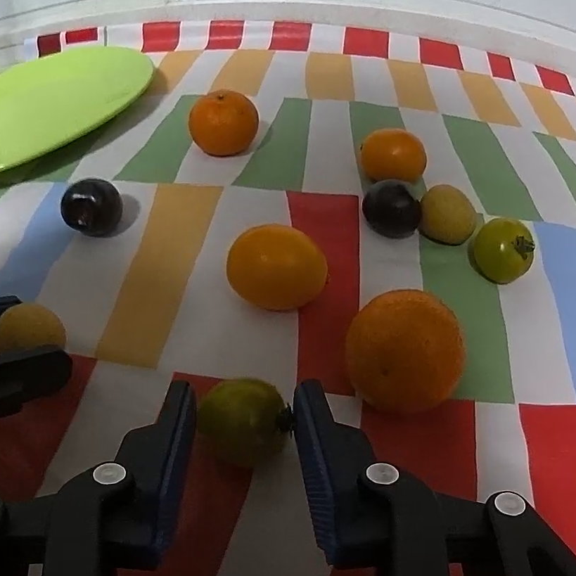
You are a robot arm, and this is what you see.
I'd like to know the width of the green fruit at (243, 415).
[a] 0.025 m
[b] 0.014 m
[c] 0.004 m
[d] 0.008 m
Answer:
[a] 0.025 m
